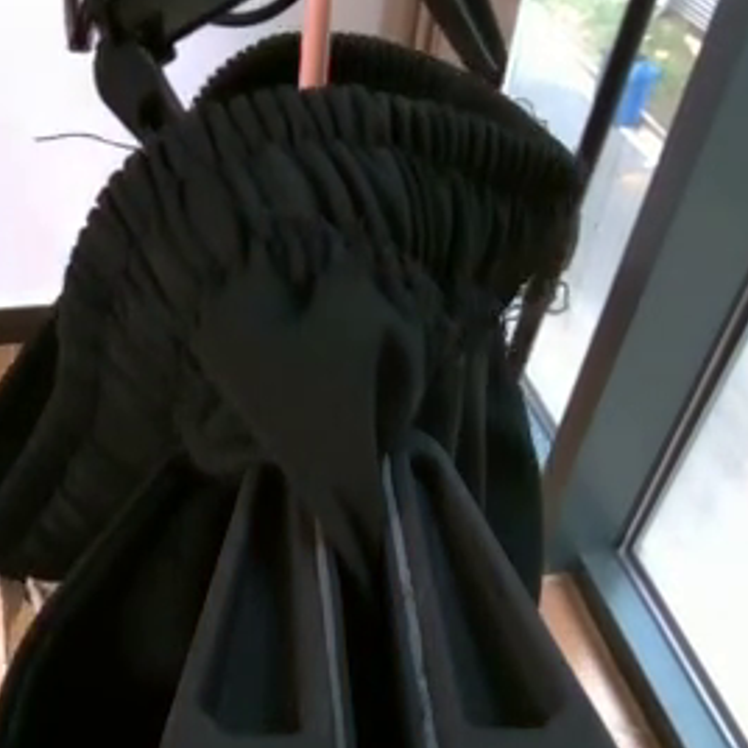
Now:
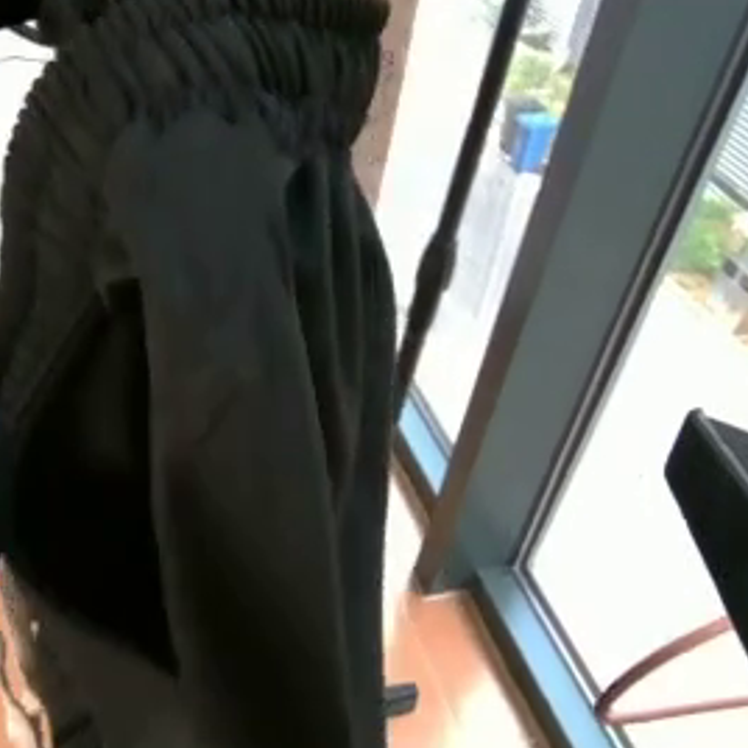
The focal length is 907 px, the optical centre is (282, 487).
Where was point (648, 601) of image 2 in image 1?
out of view
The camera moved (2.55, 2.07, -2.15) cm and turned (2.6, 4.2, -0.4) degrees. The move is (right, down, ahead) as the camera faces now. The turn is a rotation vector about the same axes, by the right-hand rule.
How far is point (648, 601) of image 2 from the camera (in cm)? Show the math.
Match in image 1: out of view, so can't triangulate
Depth ≈ 136.2 cm
